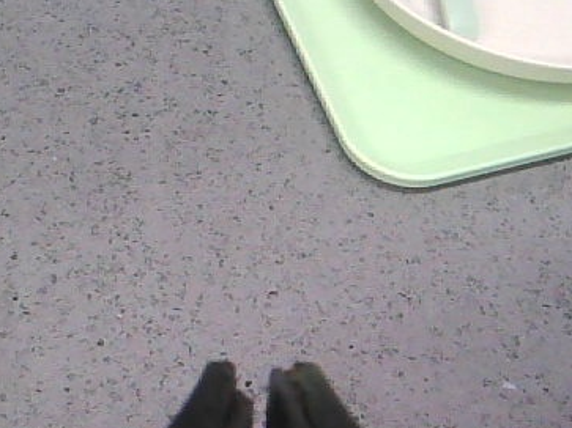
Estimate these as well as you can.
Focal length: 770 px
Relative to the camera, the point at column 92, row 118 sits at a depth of 36.3 cm.
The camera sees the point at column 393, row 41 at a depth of 40.7 cm.
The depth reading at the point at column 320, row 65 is 38.9 cm.
